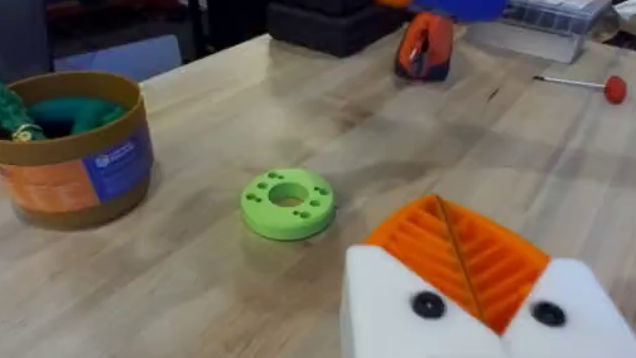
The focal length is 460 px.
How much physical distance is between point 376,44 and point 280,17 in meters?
0.173

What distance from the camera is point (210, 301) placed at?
35.5 cm

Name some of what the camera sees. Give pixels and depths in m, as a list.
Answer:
- disc (288,203): 0.448 m
- bucket (62,146): 0.361 m

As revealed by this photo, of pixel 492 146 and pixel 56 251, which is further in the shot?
pixel 492 146

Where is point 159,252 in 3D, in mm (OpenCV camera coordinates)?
(-137, 64, 398)

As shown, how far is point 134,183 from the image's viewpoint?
1.400 feet

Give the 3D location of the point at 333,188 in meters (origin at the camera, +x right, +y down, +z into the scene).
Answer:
(0.016, 0.010, 0.475)

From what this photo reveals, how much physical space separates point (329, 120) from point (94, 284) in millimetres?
337

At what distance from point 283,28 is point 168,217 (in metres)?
0.473

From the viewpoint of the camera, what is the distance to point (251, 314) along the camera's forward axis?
1.133 feet

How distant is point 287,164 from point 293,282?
17.1 cm

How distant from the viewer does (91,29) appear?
150.4 centimetres

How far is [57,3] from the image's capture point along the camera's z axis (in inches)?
51.88

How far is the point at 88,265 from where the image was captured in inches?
15.14

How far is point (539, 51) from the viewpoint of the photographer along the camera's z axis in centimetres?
77.6

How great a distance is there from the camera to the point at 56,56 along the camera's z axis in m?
1.338

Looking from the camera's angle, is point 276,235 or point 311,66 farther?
point 311,66

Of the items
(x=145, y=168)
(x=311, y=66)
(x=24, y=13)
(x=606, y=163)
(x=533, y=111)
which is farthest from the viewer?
(x=24, y=13)
